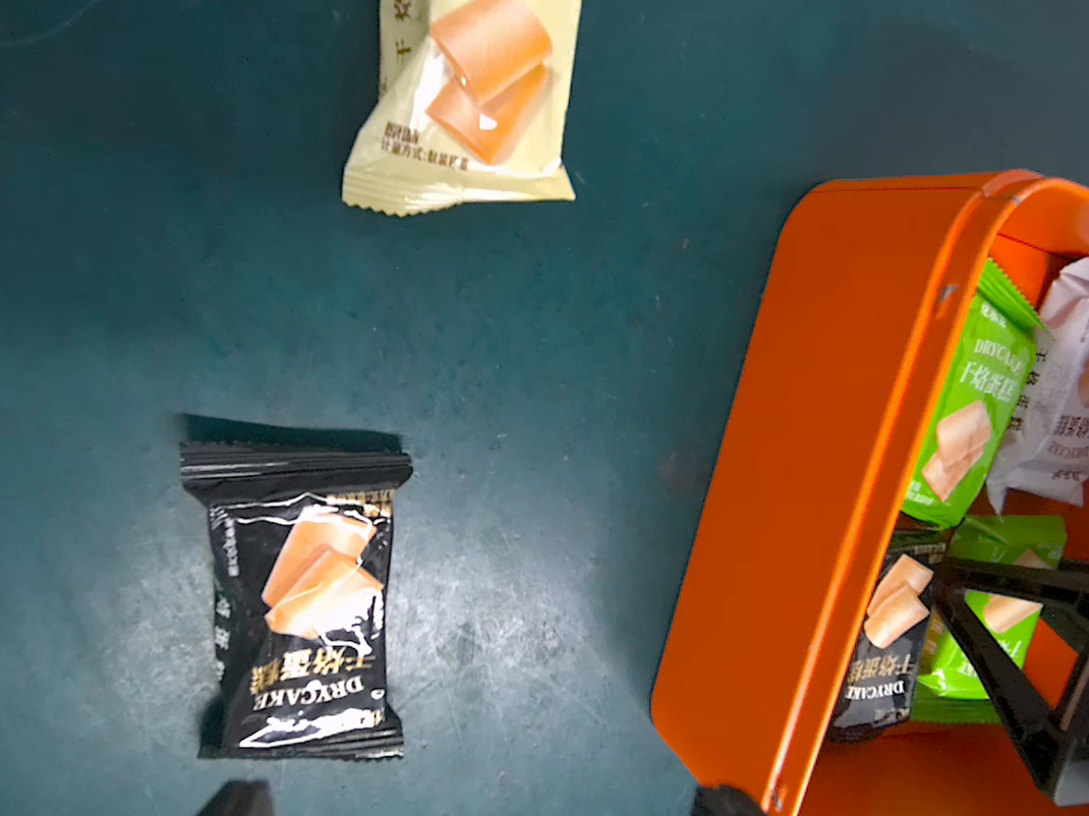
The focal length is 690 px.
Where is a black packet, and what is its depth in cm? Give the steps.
Position in the image: (301, 507)
Edges: (286, 756), (296, 447)
Size in the image = sqrt((296 - 286)^2 + (756 - 447)^2) = 309 px
Real size ≈ 7.5 cm
Depth = focal length * real size / size in the image = 690 * 7.5 / 309 = 16.7 cm
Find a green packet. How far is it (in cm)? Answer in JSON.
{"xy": [993, 350], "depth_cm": 22.0}
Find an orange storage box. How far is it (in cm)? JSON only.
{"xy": [918, 800], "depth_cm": 23.7}
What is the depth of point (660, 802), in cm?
24.5
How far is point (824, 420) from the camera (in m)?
0.177
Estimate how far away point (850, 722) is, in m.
0.240
